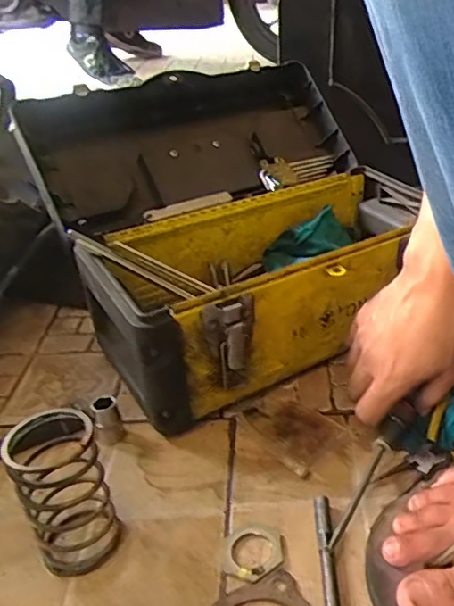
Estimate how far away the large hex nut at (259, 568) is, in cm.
37.5
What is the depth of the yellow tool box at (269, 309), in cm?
57.3
